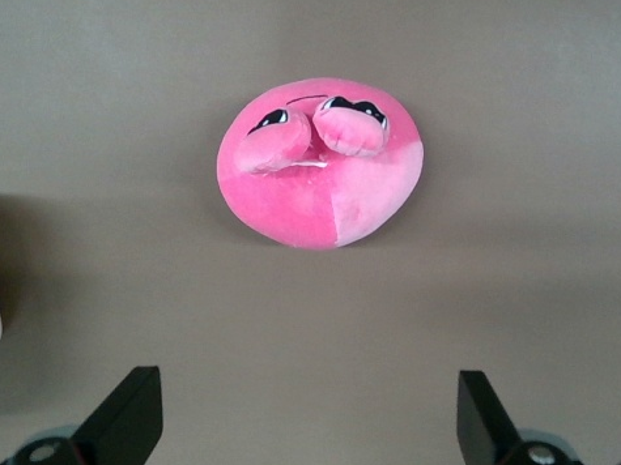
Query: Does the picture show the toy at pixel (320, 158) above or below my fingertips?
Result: above
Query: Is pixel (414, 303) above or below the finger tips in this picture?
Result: above
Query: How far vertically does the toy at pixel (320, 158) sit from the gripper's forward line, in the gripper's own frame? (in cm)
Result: 6.4 up
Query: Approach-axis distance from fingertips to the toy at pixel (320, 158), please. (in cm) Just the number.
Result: 23.6
